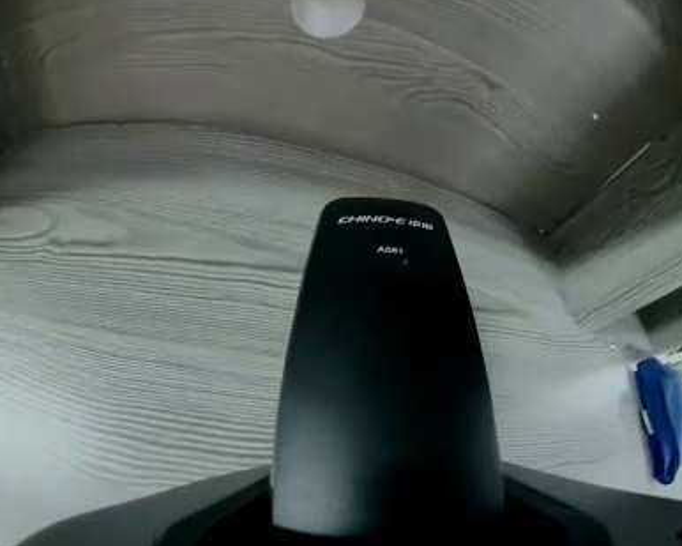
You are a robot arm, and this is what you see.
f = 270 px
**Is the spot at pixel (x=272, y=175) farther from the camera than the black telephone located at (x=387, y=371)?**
yes

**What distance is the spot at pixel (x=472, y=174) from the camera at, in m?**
0.237 metres

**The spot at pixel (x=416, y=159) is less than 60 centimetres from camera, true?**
yes

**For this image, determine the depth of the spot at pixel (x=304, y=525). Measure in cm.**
6.2 centimetres

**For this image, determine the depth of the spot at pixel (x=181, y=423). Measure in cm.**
9.8 centimetres

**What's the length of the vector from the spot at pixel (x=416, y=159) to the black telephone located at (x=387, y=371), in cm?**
21.0 centimetres

